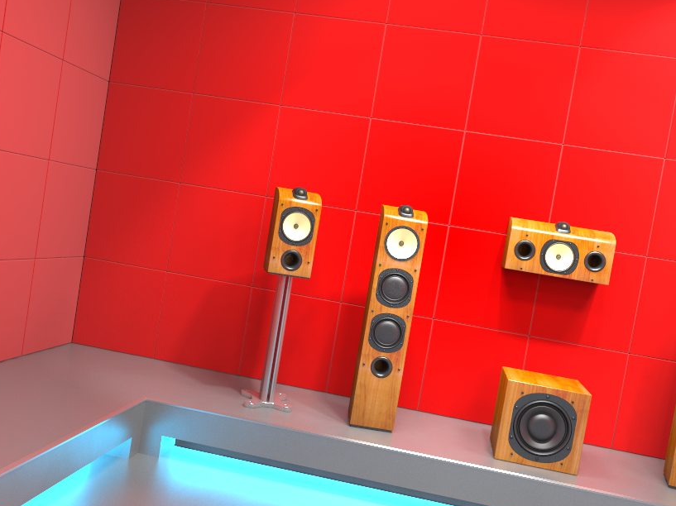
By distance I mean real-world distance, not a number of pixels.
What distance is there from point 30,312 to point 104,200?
78 cm

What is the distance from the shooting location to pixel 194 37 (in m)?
4.05

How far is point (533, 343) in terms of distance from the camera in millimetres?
3805

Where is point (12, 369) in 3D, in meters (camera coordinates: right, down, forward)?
(-1.52, 0.55, 3.41)

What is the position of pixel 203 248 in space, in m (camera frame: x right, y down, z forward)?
(-0.74, -0.02, 4.06)

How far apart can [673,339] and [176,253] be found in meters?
2.65

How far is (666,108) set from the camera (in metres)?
3.69

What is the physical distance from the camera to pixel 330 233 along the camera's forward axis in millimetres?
3955

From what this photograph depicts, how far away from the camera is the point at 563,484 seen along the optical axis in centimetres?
302

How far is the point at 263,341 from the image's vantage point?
13.2 ft

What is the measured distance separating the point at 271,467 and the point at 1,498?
1.39 meters

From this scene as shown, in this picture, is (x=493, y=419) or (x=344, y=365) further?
(x=344, y=365)

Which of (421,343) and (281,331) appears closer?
(281,331)

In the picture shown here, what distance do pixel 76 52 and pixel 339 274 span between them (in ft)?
5.83

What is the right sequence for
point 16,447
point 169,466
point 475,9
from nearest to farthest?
point 16,447 → point 169,466 → point 475,9

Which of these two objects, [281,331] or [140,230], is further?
[140,230]

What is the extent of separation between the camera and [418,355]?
390 centimetres

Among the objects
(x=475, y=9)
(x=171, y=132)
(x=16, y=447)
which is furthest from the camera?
(x=171, y=132)

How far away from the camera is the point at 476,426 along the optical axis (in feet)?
12.4

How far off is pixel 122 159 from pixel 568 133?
7.95 feet

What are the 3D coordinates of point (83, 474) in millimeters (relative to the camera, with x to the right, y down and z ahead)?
(-1035, 899, 2960)

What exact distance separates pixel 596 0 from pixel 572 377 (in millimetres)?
1921

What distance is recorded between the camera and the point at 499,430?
324 cm
